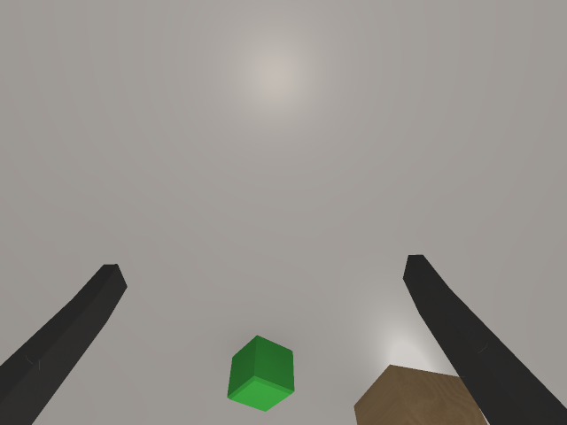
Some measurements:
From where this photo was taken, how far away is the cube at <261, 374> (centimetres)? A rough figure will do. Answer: 14 cm.
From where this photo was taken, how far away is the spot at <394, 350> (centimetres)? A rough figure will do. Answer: 16 cm.
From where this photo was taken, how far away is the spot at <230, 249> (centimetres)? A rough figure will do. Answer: 13 cm.
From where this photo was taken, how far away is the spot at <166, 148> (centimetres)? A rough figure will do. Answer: 10 cm.
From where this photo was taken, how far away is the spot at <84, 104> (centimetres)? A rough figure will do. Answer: 9 cm.
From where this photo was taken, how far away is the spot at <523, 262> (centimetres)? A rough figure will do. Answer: 13 cm.
